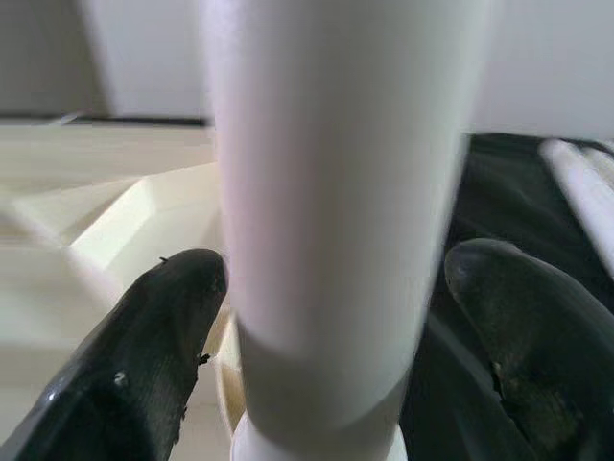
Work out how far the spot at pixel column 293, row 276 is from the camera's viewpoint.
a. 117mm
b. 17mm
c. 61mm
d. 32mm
c.
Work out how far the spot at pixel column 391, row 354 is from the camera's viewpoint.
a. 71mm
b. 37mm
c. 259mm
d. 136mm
a.
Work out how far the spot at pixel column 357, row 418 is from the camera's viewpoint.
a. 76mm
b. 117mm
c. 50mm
a.
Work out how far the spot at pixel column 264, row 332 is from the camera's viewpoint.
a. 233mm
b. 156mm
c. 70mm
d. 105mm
c.
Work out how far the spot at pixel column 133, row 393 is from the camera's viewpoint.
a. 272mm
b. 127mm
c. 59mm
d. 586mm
c.
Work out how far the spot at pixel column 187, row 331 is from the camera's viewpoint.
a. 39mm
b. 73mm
b.
